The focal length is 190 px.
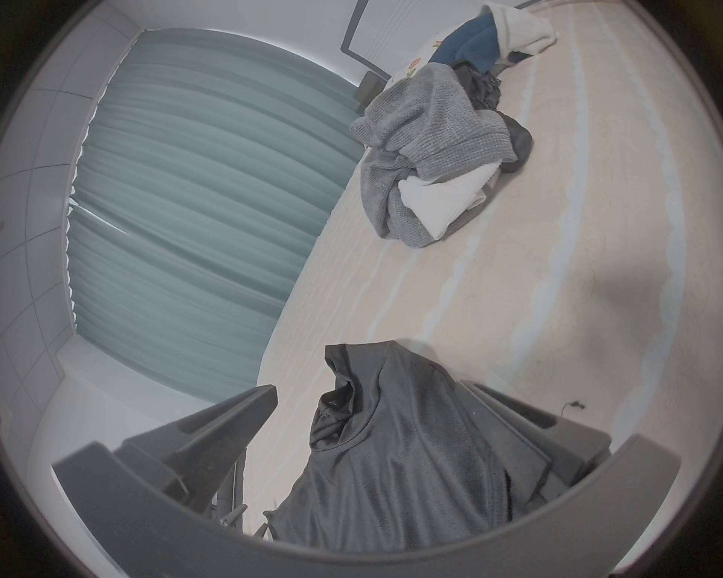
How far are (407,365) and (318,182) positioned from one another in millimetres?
1376

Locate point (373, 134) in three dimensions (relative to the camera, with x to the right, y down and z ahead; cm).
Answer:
(1.6, -20.2, 21.3)

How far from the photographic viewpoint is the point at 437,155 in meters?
0.139

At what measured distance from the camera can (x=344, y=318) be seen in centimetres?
33.1

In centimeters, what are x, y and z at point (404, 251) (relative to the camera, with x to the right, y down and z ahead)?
(5.6, -5.0, 25.3)

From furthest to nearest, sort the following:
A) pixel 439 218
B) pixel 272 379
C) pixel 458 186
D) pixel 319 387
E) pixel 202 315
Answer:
pixel 202 315 > pixel 272 379 > pixel 319 387 > pixel 439 218 > pixel 458 186

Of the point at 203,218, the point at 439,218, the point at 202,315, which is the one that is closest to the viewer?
the point at 439,218

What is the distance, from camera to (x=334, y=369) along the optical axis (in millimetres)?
243

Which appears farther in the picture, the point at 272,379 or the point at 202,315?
the point at 202,315

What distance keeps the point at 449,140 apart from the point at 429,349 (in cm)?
17.5

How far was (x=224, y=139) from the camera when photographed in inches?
35.70

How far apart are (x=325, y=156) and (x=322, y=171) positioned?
0.112 m

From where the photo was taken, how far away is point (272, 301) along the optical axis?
148.1 centimetres

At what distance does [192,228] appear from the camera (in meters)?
1.079

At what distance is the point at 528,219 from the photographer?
11.7 cm

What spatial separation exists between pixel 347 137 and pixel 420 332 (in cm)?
147.1

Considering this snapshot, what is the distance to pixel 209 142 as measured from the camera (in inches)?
34.37

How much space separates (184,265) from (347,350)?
5.338ft

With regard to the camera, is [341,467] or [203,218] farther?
[203,218]

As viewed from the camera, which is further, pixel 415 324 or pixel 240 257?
pixel 240 257

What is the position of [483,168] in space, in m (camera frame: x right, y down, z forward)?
(0.099, -0.098, 0.127)

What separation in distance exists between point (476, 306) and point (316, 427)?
21.6 centimetres

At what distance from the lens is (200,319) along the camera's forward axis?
1.353 meters
